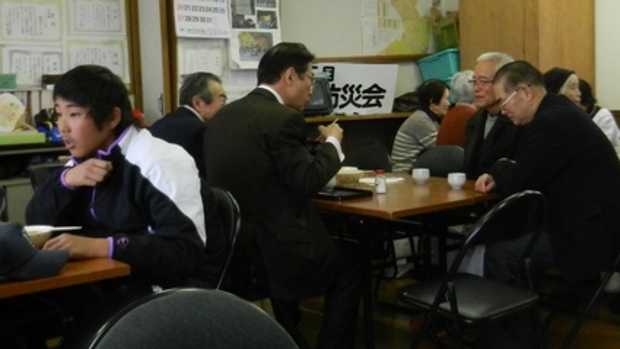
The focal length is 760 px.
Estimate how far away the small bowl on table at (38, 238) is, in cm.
190.6
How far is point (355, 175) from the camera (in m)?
3.324
